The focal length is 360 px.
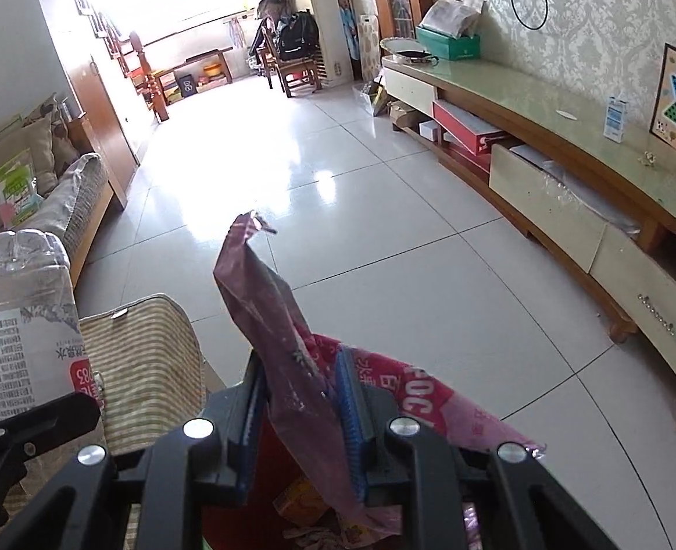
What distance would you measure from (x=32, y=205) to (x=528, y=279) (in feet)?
5.78

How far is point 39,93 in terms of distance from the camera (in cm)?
119.6

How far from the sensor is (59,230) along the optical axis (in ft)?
3.16

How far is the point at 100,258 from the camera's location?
54.08 inches

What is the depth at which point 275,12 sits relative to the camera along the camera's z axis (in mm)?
2399

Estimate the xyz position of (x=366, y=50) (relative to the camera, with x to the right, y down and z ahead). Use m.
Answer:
(0.259, -1.715, 2.360)

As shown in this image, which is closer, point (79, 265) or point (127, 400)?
point (127, 400)

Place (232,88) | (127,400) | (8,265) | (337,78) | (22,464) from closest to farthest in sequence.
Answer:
(22,464)
(8,265)
(127,400)
(337,78)
(232,88)

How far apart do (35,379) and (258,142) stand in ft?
6.84

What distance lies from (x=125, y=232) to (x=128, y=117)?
128.6cm

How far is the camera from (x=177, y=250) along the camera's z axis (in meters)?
1.30

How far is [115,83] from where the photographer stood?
1.97 m

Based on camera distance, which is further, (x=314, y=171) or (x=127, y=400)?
(x=314, y=171)

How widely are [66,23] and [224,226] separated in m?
1.67

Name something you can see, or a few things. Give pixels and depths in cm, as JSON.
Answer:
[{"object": "low TV cabinet", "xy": [566, 149], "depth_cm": 71.1}, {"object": "purple-pink snack bag", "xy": [287, 371], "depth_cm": 9.5}]

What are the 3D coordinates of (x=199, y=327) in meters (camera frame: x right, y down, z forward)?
(-0.405, 0.156, 0.993)

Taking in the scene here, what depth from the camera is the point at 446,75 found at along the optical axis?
1156 millimetres

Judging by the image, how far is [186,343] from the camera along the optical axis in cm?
44.2
